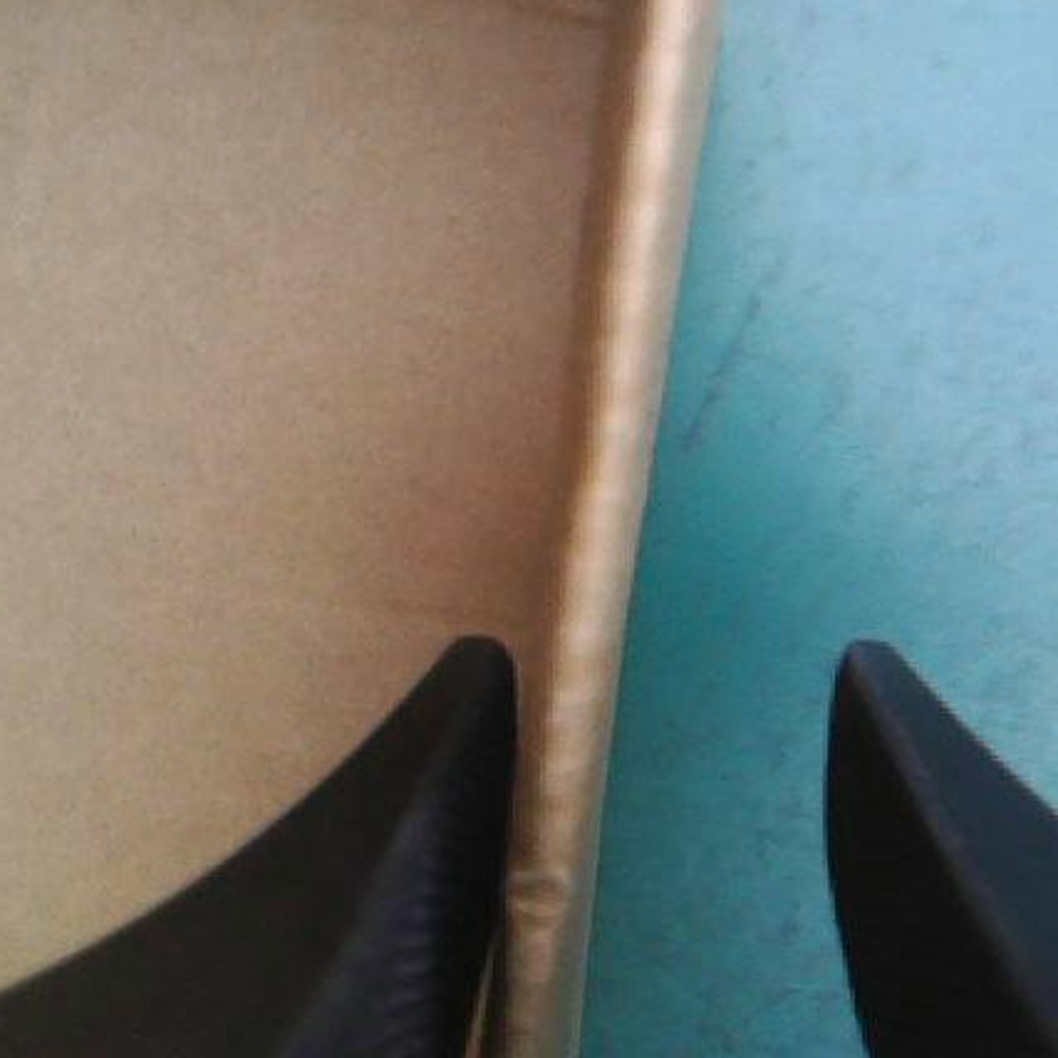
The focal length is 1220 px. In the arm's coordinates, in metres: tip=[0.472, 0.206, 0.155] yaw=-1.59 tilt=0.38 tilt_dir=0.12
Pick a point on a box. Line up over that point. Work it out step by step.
Box: at (278, 179)
Spot straight below the gripper: (687, 629)
Error right in the image ≈ -0.060 m
Error up in the image ≈ 0.064 m
Image right, in the arm's axes = (cos(yaw), sin(yaw)) = (cos(-1.59), sin(-1.59)) = (-0.019, -1.000)
Image up, in the arm's axes = (-sin(yaw), cos(yaw)) = (1.000, -0.019)
Move = error right × image right + error up × image up = -0.060 × (-0.019, -1.000) + 0.064 × (1.000, -0.019) = (0.065, 0.059) m
Goal = tip + move = (0.472, 0.206) + (0.065, 0.059) = (0.537, 0.265) m
Length of the move = √(0.065² + 0.059²) = 0.088 m
Lined up before moving (within 0.02 m)? 0.088 ≥ 0.02, so no
